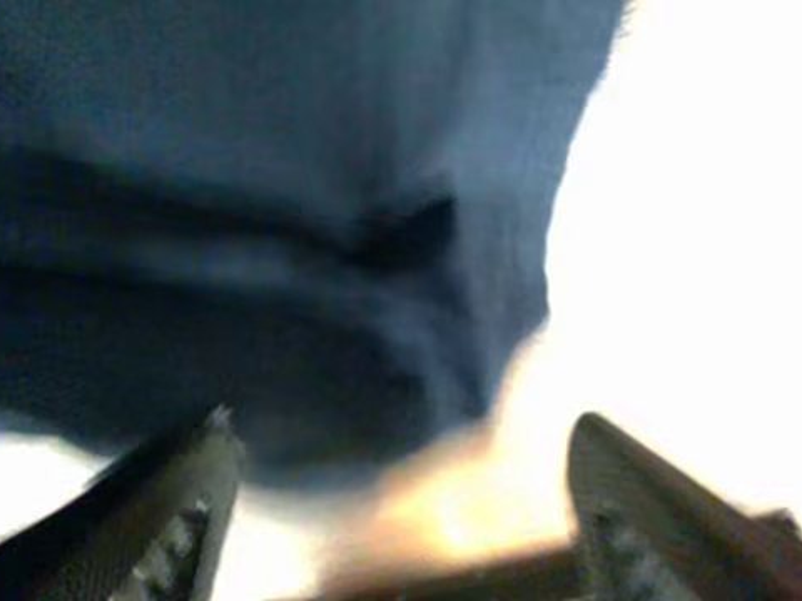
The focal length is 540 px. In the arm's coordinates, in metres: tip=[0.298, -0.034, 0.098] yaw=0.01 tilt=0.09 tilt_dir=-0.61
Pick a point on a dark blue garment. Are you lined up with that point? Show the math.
Dark blue garment: pixel (336, 294)
Going straight down, the gripper lands at: (379, 249)
Offset right in the image ≈ -0.016 m
Offset up in the image ≈ -0.018 m
Image right, in the arm's axes = (cos(yaw), sin(yaw)) = (cos(0.01), sin(0.01)) = (1.000, 0.010)
Image up, in the arm's axes = (-sin(yaw), cos(yaw)) = (-0.010, 1.000)
Move = offset right × image right + offset up × image up = -0.016 × (1.000, 0.010) + (-0.018) × (-0.010, 1.000) = (-0.016, -0.018) m
New position = tip + move = (0.298, -0.034) + (-0.016, -0.018) = (0.282, -0.052) m
Length of the move = √((-0.016)² + (-0.018)²) = 0.024 m
Lined up (within 0.02 m)? 0.024 ≥ 0.02, so no
